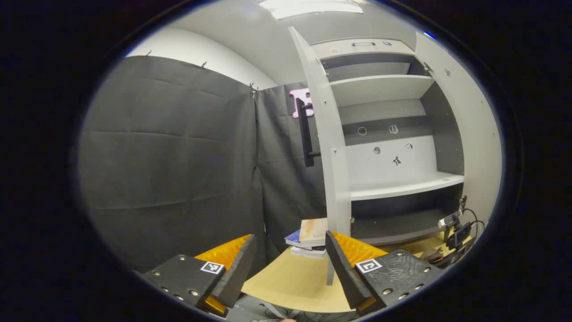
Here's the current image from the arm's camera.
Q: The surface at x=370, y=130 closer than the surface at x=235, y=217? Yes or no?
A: Yes.
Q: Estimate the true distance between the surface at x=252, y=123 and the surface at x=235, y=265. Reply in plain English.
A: Going straight from the surface at x=252, y=123 to the surface at x=235, y=265 covers 52 in.
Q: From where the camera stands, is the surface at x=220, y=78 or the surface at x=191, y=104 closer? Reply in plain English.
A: In this photo, of the surface at x=220, y=78 and the surface at x=191, y=104, the one closer to the camera is the surface at x=191, y=104.
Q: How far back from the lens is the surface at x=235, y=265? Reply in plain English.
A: Relative to the camera, the surface at x=235, y=265 sits at a depth of 3 in.
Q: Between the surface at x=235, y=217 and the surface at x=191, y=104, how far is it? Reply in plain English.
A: The surface at x=191, y=104 and the surface at x=235, y=217 sit about 40 in from each other.
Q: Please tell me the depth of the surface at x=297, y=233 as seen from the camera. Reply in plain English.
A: The surface at x=297, y=233 has a depth from the camera of 30 in.
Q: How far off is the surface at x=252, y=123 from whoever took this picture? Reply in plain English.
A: The surface at x=252, y=123 is at a depth of 50 in.
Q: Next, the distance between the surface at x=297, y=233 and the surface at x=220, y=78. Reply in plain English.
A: Measured in 3D, the distance from the surface at x=297, y=233 to the surface at x=220, y=78 is 61 in.
